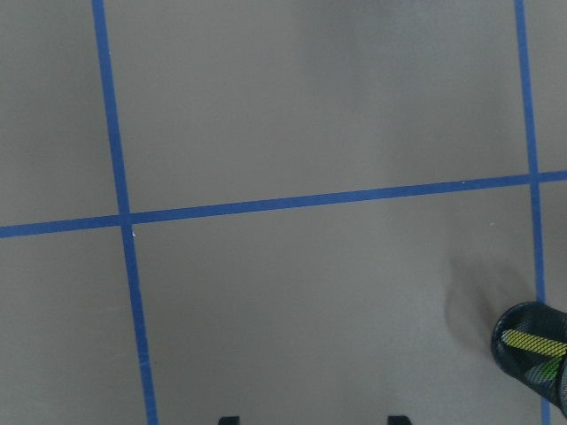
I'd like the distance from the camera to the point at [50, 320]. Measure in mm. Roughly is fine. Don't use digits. three hundred seventy-six millimetres
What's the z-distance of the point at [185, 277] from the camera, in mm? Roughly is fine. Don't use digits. three hundred eighty-six millimetres
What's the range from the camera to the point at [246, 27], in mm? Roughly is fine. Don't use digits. three hundred seventy-seven millimetres
